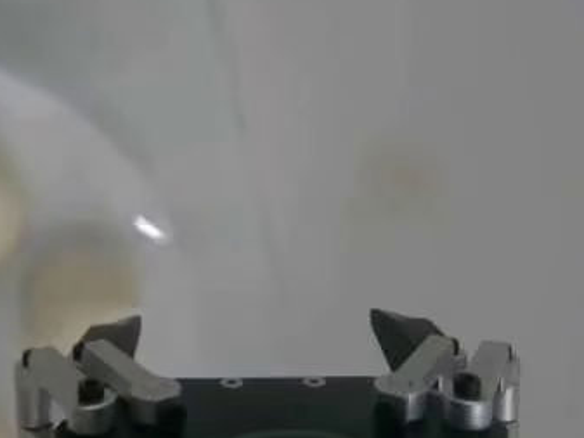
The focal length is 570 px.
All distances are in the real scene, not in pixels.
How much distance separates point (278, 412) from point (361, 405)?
0.075ft

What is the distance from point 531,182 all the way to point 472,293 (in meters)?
0.095

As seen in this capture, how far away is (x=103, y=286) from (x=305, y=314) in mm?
221

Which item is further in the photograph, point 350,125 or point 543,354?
point 350,125

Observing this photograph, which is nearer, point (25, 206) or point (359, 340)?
point (25, 206)

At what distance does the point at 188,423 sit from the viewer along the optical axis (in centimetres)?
14.7

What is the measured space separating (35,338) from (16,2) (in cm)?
22.7

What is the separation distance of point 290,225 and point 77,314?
0.236m

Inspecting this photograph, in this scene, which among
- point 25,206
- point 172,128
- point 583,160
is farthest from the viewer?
point 172,128

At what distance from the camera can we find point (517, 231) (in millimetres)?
440

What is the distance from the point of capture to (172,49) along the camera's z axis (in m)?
0.495

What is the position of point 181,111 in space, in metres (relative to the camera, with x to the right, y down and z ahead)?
(-0.098, -0.094, 0.489)

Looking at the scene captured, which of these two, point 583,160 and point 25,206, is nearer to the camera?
point 25,206

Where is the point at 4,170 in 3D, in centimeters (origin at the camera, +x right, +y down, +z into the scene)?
(-17.5, -2.9, 32.9)

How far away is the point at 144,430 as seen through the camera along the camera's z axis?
144mm

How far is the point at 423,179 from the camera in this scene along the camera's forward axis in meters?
0.474

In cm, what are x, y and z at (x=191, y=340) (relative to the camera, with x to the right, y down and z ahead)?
(-7.8, 9.3, 43.8)

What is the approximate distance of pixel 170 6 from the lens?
0.506 meters

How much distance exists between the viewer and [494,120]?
44.2cm

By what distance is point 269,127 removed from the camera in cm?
54.6

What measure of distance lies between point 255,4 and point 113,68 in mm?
176

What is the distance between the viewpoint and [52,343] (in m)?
0.340

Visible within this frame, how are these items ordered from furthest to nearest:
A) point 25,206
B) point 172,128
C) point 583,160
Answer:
point 172,128
point 583,160
point 25,206
